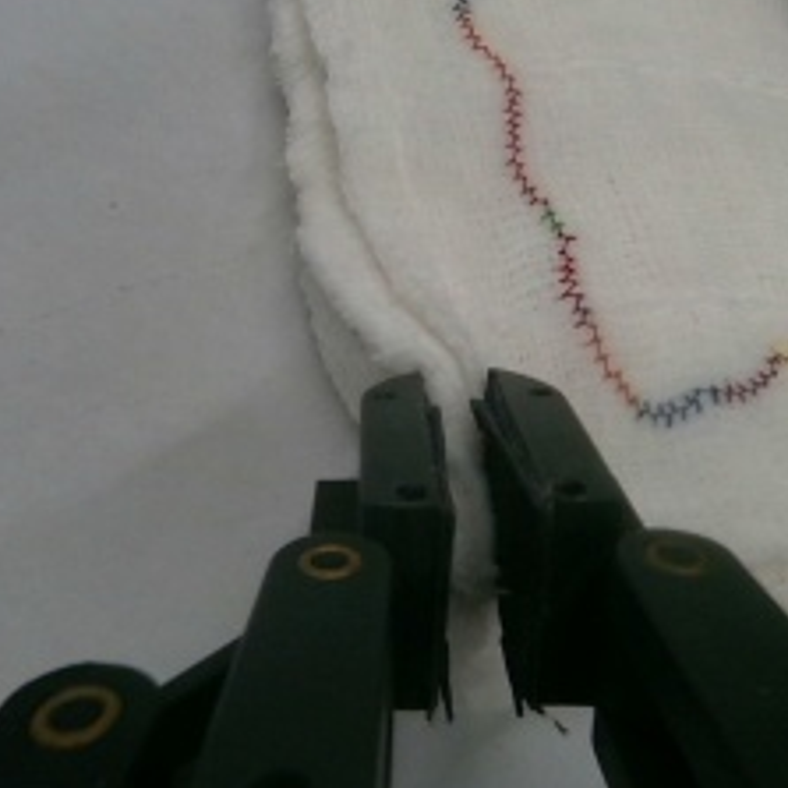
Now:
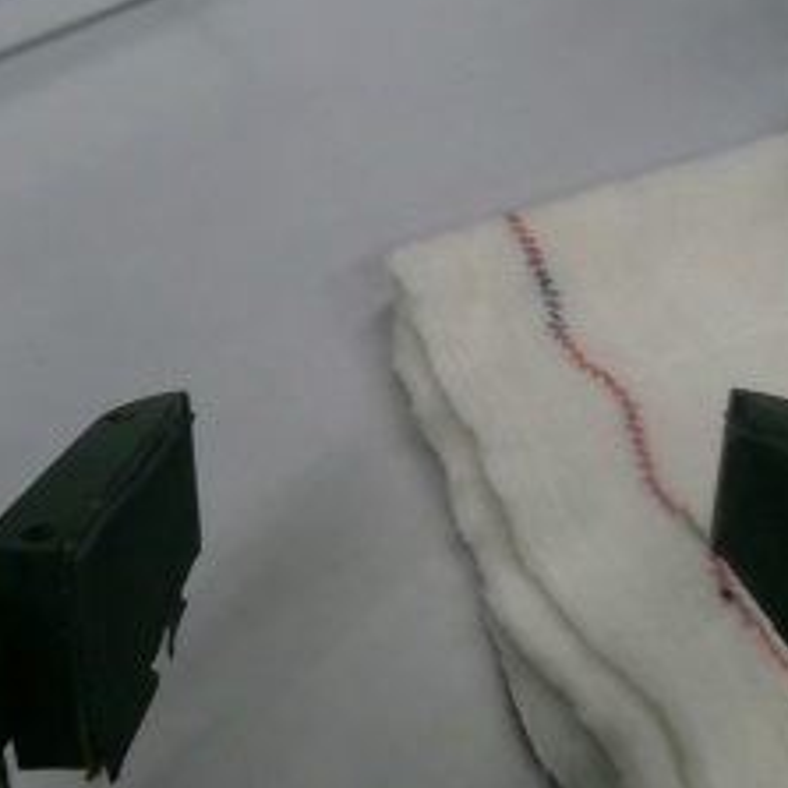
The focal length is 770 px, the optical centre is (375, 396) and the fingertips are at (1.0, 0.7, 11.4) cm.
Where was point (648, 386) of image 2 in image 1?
[542, 80]
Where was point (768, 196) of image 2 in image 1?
out of view
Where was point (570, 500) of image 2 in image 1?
[416, 155]
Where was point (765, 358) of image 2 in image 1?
[692, 100]
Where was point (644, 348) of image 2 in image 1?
[552, 47]
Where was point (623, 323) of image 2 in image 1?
[537, 22]
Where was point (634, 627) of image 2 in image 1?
[447, 290]
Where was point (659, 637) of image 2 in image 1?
[472, 308]
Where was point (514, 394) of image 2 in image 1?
[386, 44]
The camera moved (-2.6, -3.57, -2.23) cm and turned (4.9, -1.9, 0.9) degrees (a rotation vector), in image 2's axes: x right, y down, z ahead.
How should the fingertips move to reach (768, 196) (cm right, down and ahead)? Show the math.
In image 1: out of view, so can't triangulate
Depth ≈ 18.4 cm
Right of the camera = (x - centre x) * depth / focal length = (768 - 375) * 18.4 / 770 = 9.4 cm
Down from the camera = (y - centre y) * depth / focal length = (196 - 396) * 18.4 / 770 = -4.8 cm
Offset = (right, down, depth) - fingertips = (9.4, -4.8, 18.4) - (1.0, 0.7, 11.4) = (8.4, -5.5, 7.0) cm
Is that point where the fingertips would close? no
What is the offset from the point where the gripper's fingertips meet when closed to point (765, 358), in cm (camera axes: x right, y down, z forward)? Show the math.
In image 1: (692, 100)
Lens distortion: small
Corrected for the turn = (692, 100) rotated by (-4.9, 1.9, -0.9) degrees = (708, 165)
Disparity in y = 165 - 358 = -193 px
Pixels from centre = 165 - 396 = -231 px
Depth = (focal length * move down - pixels from centre * move ahead) / disparity = (770 * (-3.57) - (-231) * (-2.23)) / (-193) = (-2748.9 - 515.13) / (-193) = -3264.03 / (-193) = 16.9 cm
Right of the camera = (x - centre x) * depth / focal length = (765 - 375) * 16.9 / 770 = 8.6 cm
Down from the camera = (y - centre y) * depth / focal length = (358 - 396) * 16.9 / 770 = -0.8 cm
Offset = (right, down, depth) - fingertips = (8.6, -0.8, 16.9) - (1.0, 0.7, 11.4) = (7.6, -1.5, 5.5) cm
Is that point where the fingertips would close? no
